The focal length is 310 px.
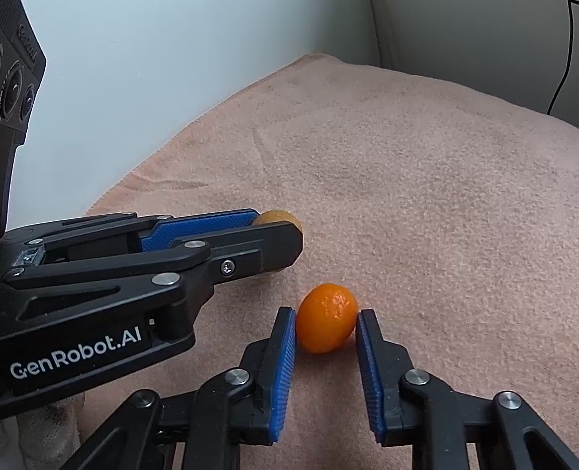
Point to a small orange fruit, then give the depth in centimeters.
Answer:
(327, 318), 11.3 centimeters

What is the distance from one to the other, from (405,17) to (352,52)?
0.091 m

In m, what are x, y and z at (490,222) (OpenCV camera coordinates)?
(0.100, -0.007, 0.132)

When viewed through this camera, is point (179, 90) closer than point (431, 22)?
Yes

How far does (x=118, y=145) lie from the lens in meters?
0.235

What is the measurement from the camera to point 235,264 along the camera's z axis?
0.102 metres

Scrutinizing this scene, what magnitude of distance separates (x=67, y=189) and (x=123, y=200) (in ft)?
0.182

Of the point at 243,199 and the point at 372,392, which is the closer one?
the point at 372,392

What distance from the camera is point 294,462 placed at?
9.5cm

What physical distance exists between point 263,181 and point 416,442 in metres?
0.175

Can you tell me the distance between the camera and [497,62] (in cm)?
26.1

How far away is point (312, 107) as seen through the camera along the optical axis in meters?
0.244

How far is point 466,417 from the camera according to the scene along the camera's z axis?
0.191ft

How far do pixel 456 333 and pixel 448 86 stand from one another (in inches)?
8.09

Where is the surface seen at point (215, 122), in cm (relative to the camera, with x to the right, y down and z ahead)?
(-7.1, -10.4, 27.1)

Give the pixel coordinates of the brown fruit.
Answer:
(276, 217)

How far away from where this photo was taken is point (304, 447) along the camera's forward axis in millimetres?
99

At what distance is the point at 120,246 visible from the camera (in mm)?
123

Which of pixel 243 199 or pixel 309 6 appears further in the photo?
pixel 309 6
